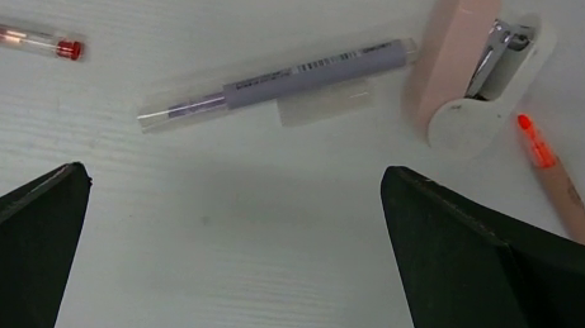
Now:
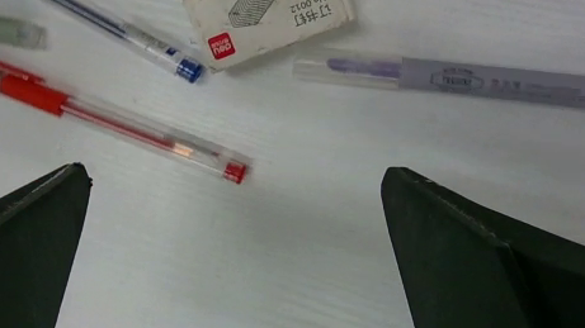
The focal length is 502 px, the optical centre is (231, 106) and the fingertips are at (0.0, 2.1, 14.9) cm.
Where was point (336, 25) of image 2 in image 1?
out of view
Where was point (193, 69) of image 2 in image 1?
out of view
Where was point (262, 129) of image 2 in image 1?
[90, 3]
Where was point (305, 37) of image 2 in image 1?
out of view
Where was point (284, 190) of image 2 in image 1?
[122, 61]
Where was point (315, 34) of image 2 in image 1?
out of view
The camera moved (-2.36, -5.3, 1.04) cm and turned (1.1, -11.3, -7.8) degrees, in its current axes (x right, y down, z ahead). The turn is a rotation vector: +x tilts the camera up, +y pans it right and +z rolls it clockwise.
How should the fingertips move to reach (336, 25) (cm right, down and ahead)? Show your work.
In image 1: out of view, so can't triangulate
Estimated depth ≈ 17.1 cm
Right of the camera = (x - centre x) · depth / focal length = (336 - 231) · 17.1 / 502 = 3.6 cm
Down from the camera = (y - centre y) · depth / focal length = (25 - 106) · 17.1 / 502 = -2.8 cm
Offset = (right, down, depth) - fingertips = (3.6, -2.8, 17.1) - (0.0, 2.1, 14.9) = (3.6, -4.9, 2.2) cm
Between the fingers? no
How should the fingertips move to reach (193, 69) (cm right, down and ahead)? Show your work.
In image 1: out of view, so can't triangulate
Estimated depth ≈ 19.6 cm
Right of the camera = (x - centre x) · depth / focal length = (193 - 231) · 19.6 / 502 = -1.5 cm
Down from the camera = (y - centre y) · depth / focal length = (69 - 106) · 19.6 / 502 = -1.4 cm
Offset = (right, down, depth) - fingertips = (-1.5, -1.4, 19.6) - (0.0, 2.1, 14.9) = (-1.5, -3.5, 4.7) cm
Between the fingers? no
